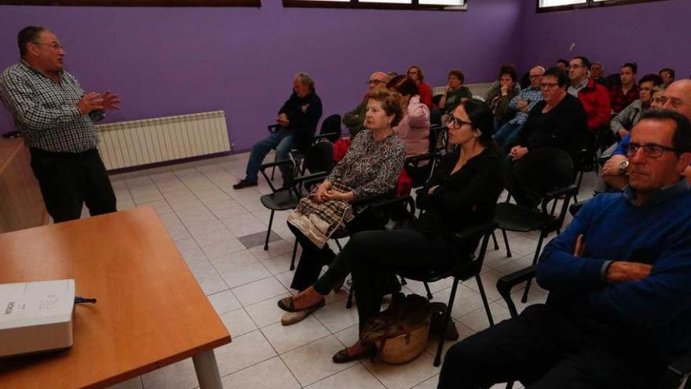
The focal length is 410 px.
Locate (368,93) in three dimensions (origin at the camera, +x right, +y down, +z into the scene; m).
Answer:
(0.16, -0.68, 2.79)

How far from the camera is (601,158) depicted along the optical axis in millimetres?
2945

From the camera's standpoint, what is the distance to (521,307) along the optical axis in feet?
7.76

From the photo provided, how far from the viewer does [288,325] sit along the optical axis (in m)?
2.30

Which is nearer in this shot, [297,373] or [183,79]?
[297,373]

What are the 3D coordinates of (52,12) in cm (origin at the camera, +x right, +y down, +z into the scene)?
(-321, -200, 450)

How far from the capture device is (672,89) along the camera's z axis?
2080 millimetres

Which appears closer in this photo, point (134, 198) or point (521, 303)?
point (521, 303)

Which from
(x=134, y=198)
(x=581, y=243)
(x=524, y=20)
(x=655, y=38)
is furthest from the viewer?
(x=524, y=20)

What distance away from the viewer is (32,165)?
2490 mm

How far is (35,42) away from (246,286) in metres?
1.87

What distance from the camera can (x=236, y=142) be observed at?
5.86 meters

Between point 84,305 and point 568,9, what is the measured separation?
318 inches

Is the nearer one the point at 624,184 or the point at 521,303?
the point at 624,184

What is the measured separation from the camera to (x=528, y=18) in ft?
25.2

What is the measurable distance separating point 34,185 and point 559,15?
7.95 metres

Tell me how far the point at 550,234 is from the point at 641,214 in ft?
6.59

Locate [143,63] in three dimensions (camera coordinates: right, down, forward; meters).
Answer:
(-2.48, -1.61, 5.03)

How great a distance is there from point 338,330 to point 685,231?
1.60m

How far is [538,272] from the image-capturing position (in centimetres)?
148

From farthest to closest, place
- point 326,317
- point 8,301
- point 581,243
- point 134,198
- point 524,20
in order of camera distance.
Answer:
point 524,20
point 134,198
point 326,317
point 581,243
point 8,301

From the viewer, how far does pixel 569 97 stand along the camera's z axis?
317 centimetres

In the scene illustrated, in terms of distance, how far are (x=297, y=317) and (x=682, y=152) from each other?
6.14 ft
